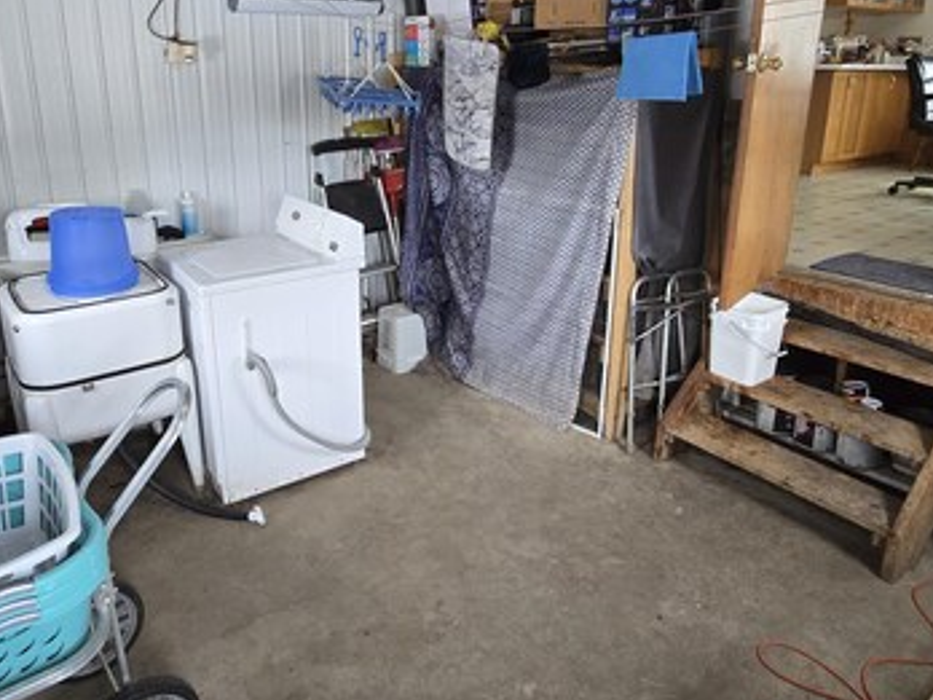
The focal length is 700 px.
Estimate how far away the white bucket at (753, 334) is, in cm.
245.5
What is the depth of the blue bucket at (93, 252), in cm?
210.2
